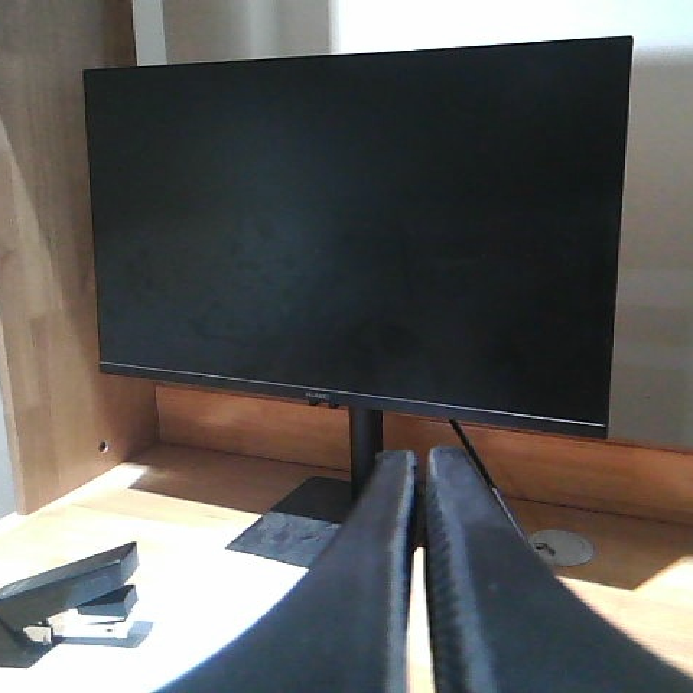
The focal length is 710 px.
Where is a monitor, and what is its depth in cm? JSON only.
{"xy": [361, 231], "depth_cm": 63.2}
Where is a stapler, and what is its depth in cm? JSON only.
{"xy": [59, 604], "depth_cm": 54.0}
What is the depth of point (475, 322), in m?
0.61
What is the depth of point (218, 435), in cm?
93.9
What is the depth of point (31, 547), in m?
0.71
